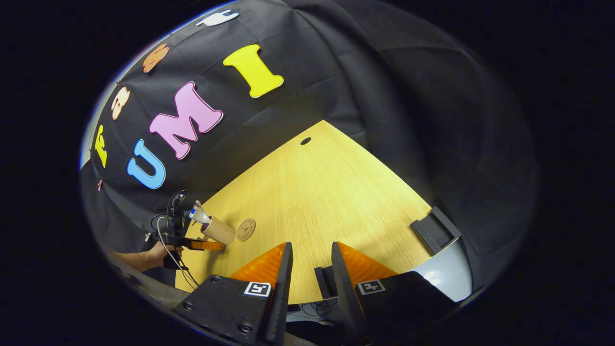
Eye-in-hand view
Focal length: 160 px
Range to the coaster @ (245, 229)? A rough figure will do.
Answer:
Around 43 centimeters
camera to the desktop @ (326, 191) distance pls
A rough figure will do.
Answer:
Around 33 centimeters
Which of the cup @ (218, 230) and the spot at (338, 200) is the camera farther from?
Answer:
The cup @ (218, 230)
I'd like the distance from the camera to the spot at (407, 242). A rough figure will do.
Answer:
Around 15 centimeters
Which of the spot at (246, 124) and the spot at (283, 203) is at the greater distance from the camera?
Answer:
The spot at (246, 124)
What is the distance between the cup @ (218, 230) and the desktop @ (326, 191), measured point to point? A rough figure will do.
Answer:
Around 36 centimeters
